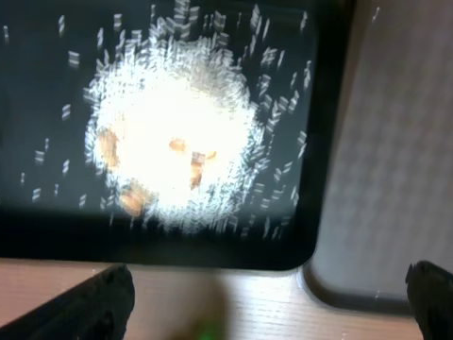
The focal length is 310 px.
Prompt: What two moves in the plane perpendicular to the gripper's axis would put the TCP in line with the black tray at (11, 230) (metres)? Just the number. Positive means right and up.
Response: -0.194, -0.070

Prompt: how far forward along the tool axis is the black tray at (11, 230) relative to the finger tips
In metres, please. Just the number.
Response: 0.115

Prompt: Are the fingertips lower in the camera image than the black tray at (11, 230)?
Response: yes

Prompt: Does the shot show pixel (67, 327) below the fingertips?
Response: yes

